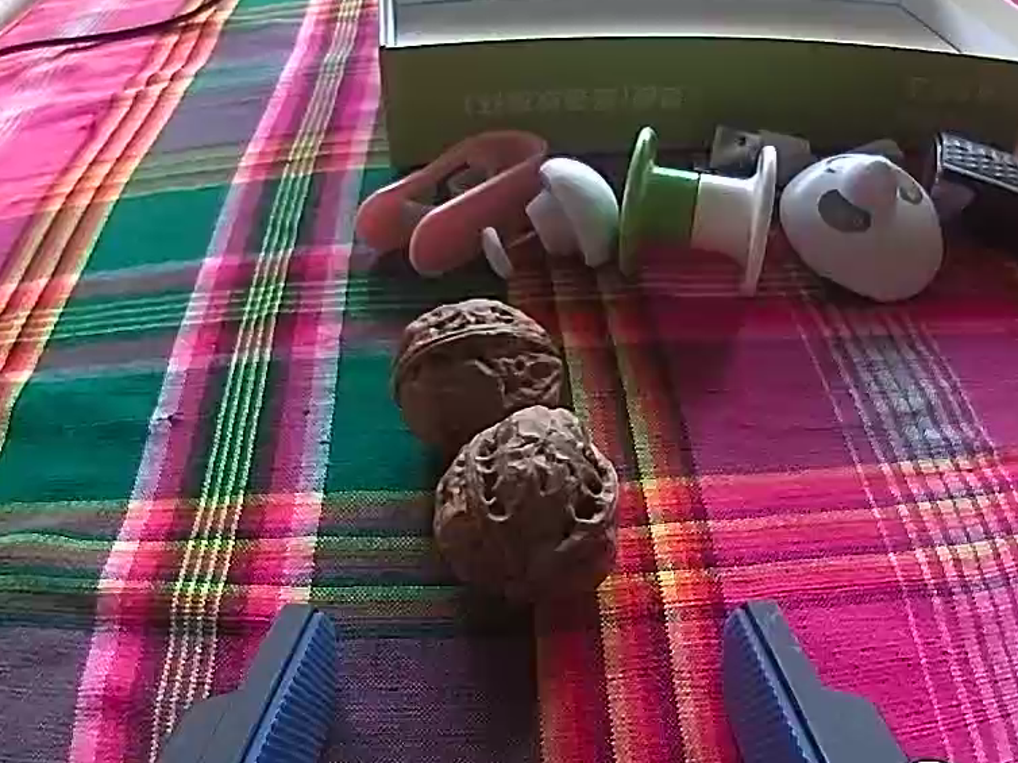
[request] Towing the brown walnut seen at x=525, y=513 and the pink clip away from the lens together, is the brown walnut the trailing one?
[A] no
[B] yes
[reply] B
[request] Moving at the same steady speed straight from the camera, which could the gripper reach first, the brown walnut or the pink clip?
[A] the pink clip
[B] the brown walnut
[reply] B
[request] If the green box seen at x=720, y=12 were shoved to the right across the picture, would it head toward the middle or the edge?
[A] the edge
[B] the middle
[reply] A
